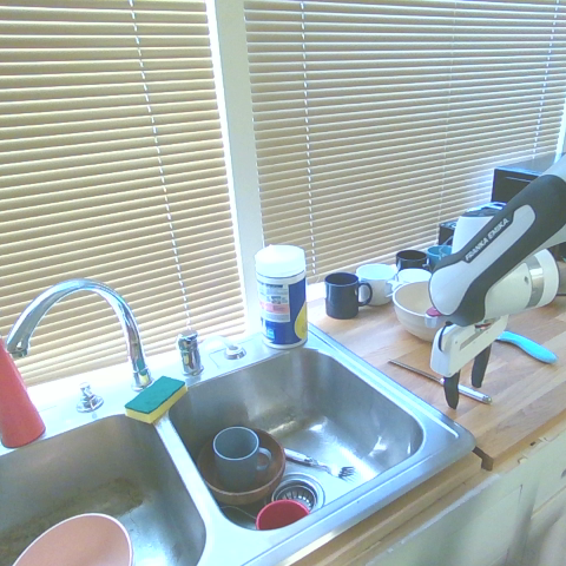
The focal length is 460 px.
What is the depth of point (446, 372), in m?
0.739
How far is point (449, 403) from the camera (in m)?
0.822
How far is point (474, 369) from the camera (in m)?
0.867
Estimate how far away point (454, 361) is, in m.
0.745
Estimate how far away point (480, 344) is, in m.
0.797
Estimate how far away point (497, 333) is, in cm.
83.2
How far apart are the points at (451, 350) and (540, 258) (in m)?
0.192
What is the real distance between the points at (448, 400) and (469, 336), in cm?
13.1
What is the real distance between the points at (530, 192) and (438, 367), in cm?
34.2
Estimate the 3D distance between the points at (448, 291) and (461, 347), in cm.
18.1
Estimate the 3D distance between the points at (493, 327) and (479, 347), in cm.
5.0
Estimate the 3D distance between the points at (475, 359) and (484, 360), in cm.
1.6
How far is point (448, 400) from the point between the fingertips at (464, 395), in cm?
5.2
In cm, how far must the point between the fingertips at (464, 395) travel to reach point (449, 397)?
5.6
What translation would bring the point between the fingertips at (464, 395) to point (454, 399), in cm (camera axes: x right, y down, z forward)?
-3.3, -0.5, -4.7
